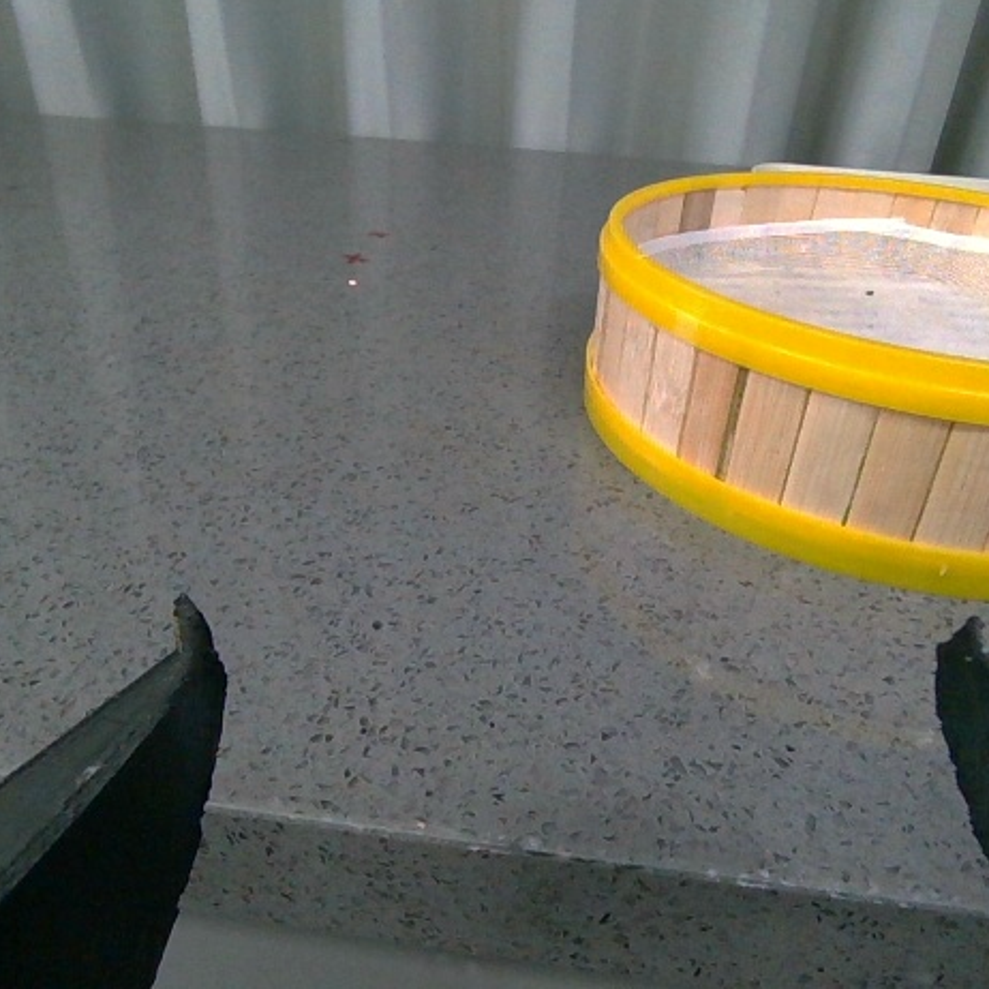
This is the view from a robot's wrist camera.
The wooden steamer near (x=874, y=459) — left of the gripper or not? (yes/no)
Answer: no
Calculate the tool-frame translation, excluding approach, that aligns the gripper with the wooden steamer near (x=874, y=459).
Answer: 9.0 cm right, then 3.5 cm down
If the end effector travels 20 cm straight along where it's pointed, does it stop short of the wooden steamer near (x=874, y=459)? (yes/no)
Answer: no
